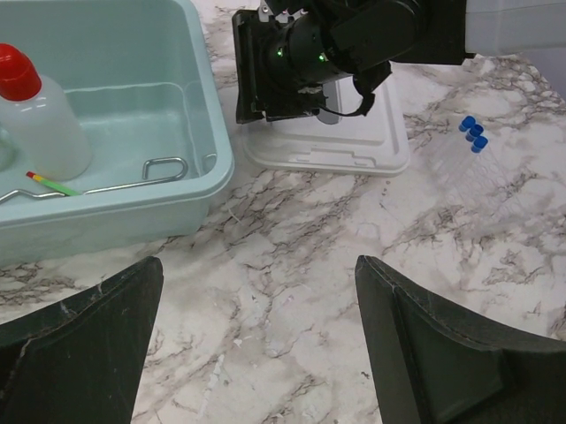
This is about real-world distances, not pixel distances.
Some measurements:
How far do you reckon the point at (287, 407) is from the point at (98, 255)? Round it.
24 centimetres.

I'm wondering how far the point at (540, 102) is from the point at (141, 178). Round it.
61 centimetres.

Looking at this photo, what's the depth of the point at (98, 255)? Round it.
38 centimetres.

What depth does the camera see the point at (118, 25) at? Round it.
36 centimetres.

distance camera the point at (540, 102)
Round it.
60 centimetres.

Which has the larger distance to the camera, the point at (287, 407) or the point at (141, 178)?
The point at (141, 178).

